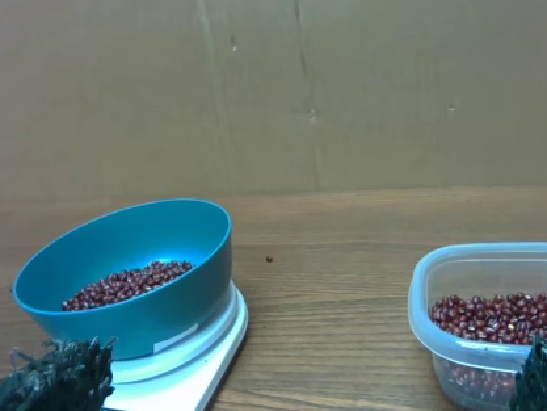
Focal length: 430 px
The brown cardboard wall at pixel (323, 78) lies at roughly 58 centimeters from the camera.
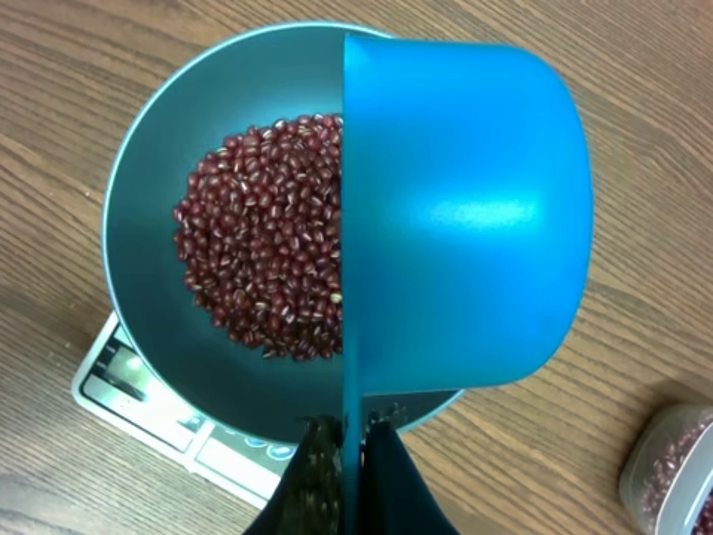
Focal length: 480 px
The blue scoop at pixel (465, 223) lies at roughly 9 centimeters from the camera.
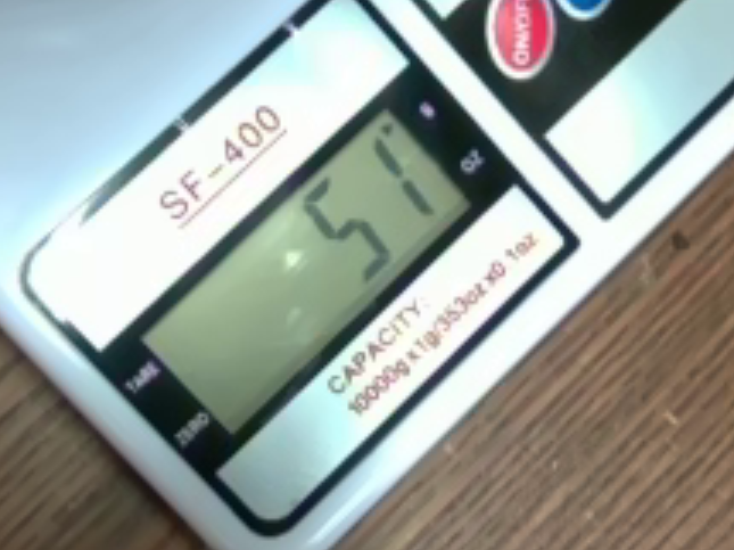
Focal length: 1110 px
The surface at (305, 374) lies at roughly 16 centimeters from the camera.
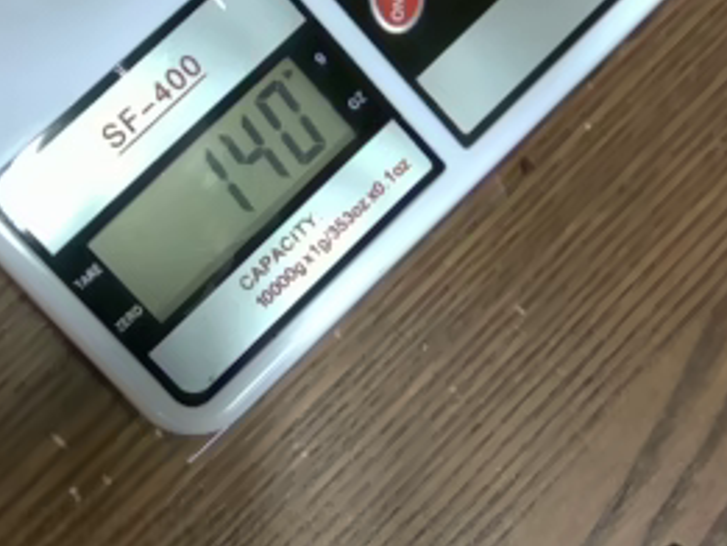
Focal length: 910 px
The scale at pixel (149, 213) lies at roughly 16 centimeters from the camera.
